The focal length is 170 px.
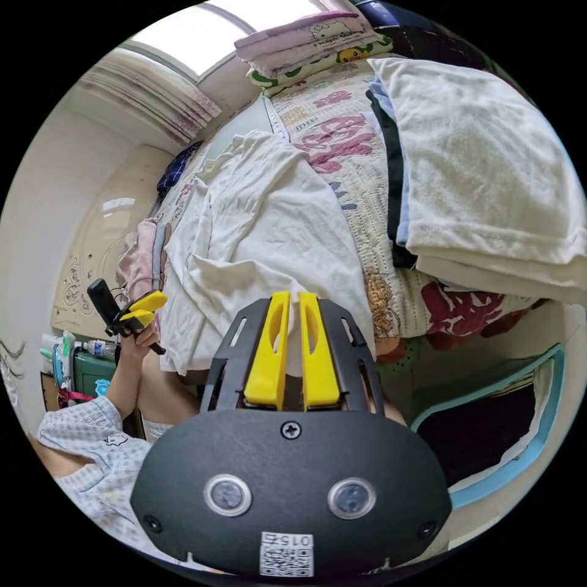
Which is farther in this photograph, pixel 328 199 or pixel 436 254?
pixel 328 199

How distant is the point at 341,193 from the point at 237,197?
1.119ft

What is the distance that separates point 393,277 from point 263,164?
1.777ft

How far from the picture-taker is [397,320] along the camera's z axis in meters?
0.269

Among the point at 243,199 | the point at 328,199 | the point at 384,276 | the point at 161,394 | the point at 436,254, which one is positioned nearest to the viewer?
the point at 436,254

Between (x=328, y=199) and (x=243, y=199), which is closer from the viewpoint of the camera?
(x=328, y=199)

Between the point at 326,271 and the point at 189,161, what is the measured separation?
2.646 metres

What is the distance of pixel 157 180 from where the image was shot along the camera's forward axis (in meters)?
1.714

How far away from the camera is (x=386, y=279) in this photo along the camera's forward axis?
0.277 metres

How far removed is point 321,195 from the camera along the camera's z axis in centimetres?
35.7

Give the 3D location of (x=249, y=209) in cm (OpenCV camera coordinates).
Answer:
(-12.6, -25.4, 44.7)

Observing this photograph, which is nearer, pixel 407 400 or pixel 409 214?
pixel 409 214

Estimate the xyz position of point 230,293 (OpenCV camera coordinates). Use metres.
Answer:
(-0.154, -0.012, 0.408)

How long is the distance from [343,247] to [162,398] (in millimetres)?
943

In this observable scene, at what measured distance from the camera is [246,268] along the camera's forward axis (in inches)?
14.67

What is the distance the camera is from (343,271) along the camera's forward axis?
296 mm

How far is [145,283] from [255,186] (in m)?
0.803

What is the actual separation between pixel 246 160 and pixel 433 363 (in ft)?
4.266

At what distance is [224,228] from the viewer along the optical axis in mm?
495

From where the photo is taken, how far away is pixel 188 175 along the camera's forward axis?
1.250 m

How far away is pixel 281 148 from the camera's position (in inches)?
17.22

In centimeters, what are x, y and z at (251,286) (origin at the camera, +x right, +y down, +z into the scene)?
(-9.3, -2.6, 37.7)

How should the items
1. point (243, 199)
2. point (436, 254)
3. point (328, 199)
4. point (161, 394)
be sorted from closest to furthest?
1. point (436, 254)
2. point (328, 199)
3. point (243, 199)
4. point (161, 394)
